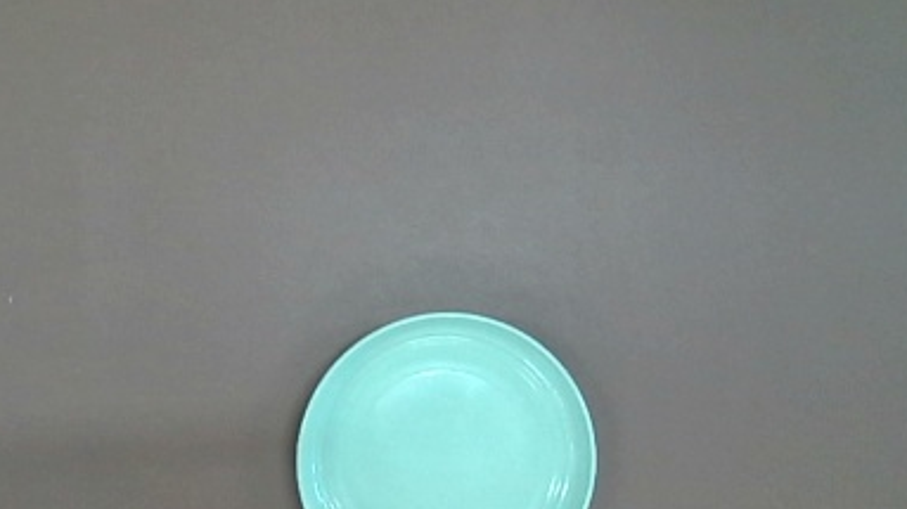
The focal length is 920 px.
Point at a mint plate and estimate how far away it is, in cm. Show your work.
Location: (446, 460)
Endpoints: (297, 461), (597, 461)
Apparent size = 597 - 297 = 300 px
Actual size ≈ 19.8 cm
Distance = focal length * actual size / apparent size = 920 * 19.8 / 300 = 60.7 cm
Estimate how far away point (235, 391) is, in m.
0.62
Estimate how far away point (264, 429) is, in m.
0.62
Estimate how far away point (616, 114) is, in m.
0.61
